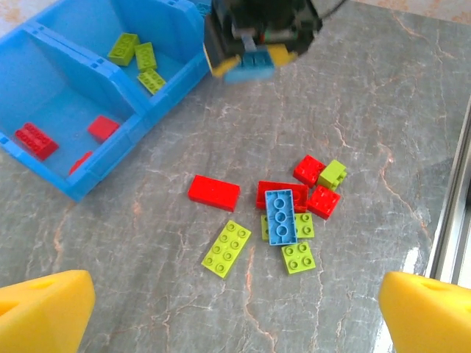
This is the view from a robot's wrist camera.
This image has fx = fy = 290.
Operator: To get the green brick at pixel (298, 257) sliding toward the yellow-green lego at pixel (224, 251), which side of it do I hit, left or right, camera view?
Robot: right
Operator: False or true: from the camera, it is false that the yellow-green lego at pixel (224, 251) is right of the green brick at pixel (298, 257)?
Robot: true
